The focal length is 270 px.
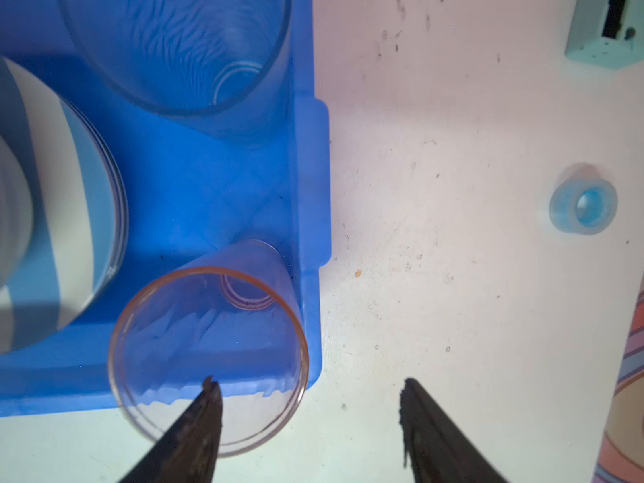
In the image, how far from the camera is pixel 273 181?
24.2cm

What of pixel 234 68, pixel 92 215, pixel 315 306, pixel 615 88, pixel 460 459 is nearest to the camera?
pixel 460 459

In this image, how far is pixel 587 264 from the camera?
0.295 m

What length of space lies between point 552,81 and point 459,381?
29.3cm

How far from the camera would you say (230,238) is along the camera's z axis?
9.64 inches

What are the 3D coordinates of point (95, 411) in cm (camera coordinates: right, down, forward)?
(-22.6, 15.8, 26.0)

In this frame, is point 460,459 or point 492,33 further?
point 492,33

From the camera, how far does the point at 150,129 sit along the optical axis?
224 mm

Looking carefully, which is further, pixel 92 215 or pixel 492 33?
pixel 492 33

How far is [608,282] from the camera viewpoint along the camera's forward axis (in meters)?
0.301

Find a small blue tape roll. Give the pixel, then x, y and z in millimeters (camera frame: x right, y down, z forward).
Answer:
[582, 204], at (262, -35, 283)

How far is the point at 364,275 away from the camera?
0.270 meters

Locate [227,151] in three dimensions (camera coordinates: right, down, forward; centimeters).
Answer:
(-8.4, -7.4, 23.4)

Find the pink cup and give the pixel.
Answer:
(191,325)

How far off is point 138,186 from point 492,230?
0.336 m

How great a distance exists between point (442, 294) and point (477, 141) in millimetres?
143

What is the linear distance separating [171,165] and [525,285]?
1.196 ft

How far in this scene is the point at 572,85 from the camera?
0.868 feet

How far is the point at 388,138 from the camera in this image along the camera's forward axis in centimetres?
25.2
